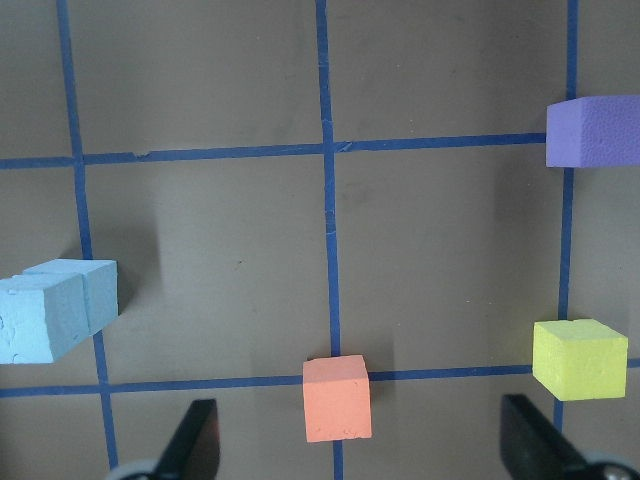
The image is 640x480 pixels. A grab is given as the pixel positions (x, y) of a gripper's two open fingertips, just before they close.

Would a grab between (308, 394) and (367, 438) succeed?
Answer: No

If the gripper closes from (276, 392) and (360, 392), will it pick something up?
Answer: No

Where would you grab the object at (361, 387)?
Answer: [[294, 398], [378, 391]]

